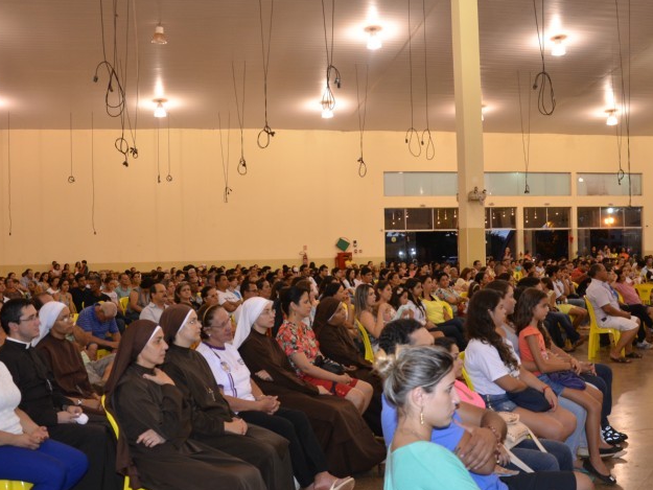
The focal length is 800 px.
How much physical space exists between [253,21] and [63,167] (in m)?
9.26

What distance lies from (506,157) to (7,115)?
12482mm

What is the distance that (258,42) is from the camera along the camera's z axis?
41.4 feet

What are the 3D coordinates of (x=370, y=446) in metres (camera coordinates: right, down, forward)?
(0.24, 1.10, 4.36)

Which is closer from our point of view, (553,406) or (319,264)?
(553,406)

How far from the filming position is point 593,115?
64.5ft

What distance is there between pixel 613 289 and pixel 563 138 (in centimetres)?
1343

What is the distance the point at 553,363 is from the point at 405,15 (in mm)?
8169

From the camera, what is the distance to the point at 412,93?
54.6 feet

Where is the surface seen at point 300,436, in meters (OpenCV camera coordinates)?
(-0.13, 0.96, 4.01)

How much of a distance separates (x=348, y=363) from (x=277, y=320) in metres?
2.04

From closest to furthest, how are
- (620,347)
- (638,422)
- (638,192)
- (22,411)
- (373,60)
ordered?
(22,411), (638,422), (620,347), (373,60), (638,192)

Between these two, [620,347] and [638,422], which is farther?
[620,347]

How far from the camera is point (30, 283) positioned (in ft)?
43.0

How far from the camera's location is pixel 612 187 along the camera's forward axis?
22.4 metres

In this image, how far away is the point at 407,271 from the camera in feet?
50.2

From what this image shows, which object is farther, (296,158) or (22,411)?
(296,158)

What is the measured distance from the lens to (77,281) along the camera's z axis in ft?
40.9

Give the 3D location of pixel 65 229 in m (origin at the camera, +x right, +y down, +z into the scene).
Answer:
(-6.24, -0.37, 19.08)

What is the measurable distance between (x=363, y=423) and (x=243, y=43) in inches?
366

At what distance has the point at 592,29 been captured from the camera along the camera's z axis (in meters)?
12.6

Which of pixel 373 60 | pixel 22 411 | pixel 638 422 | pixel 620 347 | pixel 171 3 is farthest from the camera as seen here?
pixel 373 60

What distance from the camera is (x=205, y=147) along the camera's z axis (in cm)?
1981
